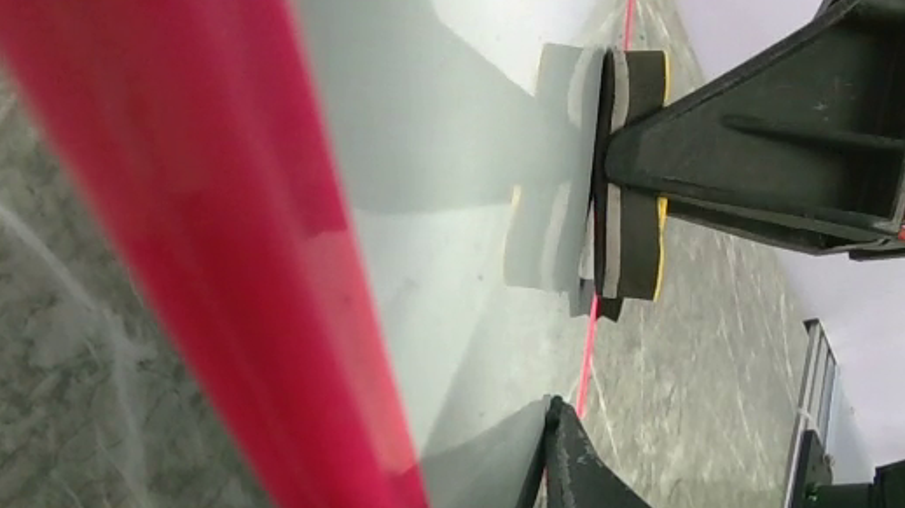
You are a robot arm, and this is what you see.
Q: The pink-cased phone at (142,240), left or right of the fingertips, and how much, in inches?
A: can't see any pink-cased phone
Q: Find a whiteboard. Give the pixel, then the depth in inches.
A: (455,96), 3.4 inches
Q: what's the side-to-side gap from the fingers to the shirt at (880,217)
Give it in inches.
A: not in the image
